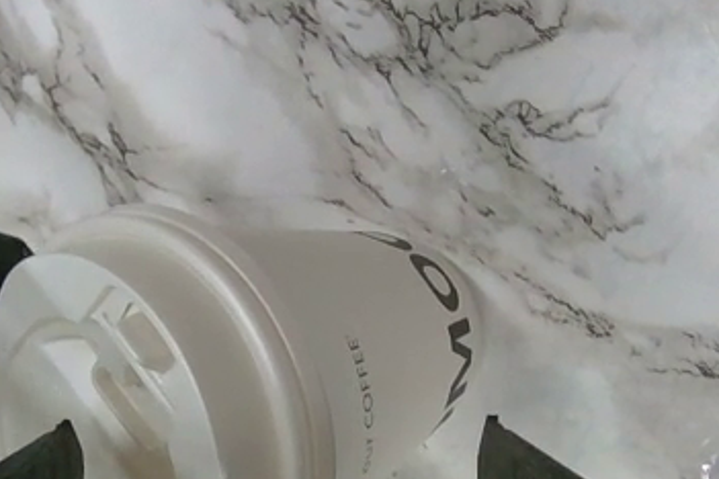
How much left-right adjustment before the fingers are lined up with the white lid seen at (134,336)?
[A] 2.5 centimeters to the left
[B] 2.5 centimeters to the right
A
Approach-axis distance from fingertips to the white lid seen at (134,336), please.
1.2 centimeters.
